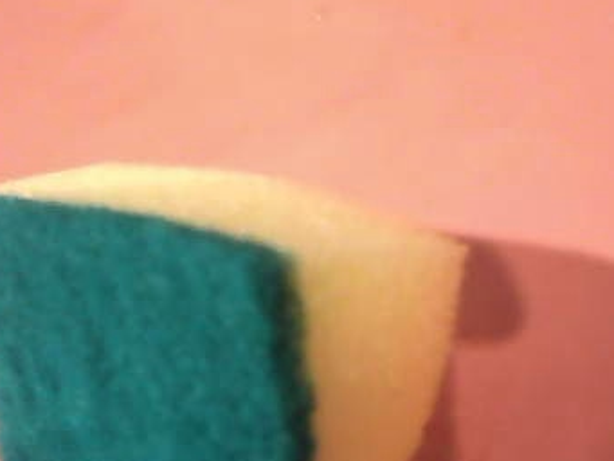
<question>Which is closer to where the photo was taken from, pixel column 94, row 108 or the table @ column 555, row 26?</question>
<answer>The table @ column 555, row 26.</answer>
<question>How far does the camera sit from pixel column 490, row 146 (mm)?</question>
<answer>200 millimetres.</answer>
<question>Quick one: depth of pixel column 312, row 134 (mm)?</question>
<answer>234 millimetres.</answer>
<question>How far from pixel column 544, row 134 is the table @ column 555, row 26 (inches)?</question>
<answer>1.3 inches.</answer>
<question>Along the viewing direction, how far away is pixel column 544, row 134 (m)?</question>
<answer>0.194 metres.</answer>
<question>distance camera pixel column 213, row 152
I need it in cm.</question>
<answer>25.2 centimetres.</answer>
